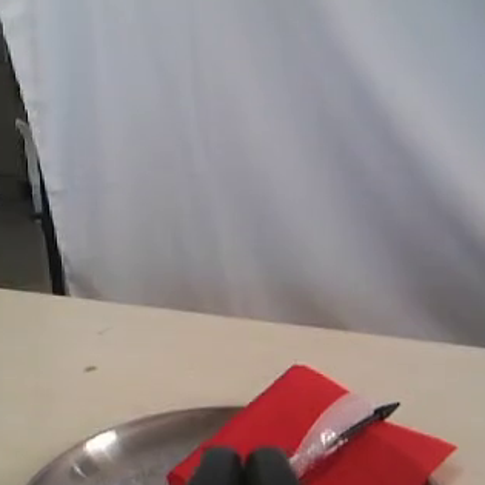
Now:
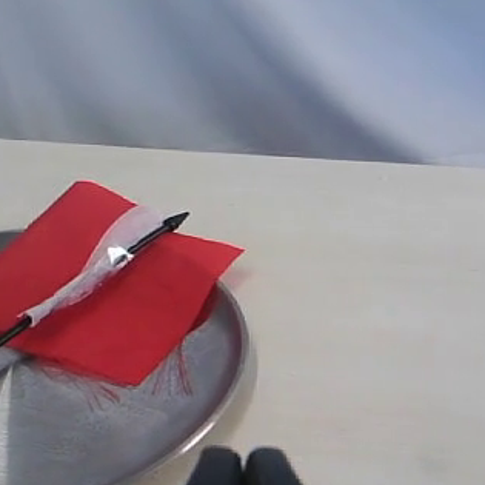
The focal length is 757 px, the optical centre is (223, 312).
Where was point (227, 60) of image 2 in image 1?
[433, 248]
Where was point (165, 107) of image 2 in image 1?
[369, 288]
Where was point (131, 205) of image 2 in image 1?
[344, 392]
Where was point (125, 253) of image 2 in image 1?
[337, 438]
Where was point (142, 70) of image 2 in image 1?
[349, 253]
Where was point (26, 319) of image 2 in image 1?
out of view
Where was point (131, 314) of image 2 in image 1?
out of view
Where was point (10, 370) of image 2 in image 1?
out of view
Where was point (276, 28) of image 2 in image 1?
out of view
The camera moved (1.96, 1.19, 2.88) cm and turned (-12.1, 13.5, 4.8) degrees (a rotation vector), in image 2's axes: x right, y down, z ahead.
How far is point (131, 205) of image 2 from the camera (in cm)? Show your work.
Match in image 1: (344, 392)
Lens distortion: small
With the camera's turn undone = (344, 392) rotated by (12.1, -13.5, -4.8) degrees = (164, 228)
Shift in x = 164 - 131 = 33 px
Pixels from centre = 164 - 223 = -59 px
Depth = (focal length × move right - pixels from centre × move ahead) / shift = (757 × 1.96 - (-59) × 2.88) / 33 = (1483.72 - (-169.92)) / 33 = 1653.64 / 33 = 50.1 cm
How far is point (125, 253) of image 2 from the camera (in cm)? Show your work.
Match in image 1: (337, 438)
Lens distortion: small
With the camera's turn undone = (337, 438) rotated by (12.1, -13.5, -4.8) degrees = (160, 274)
Shift in x = 160 - 125 = 35 px
Pixels from centre = 160 - 223 = -63 px
Depth = (focal length × move right - pixels from centre × move ahead) / shift = (757 × 1.96 - (-63) × 2.88) / 35 = (1483.72 - (-181.44)) / 35 = 1665.16 / 35 = 47.6 cm
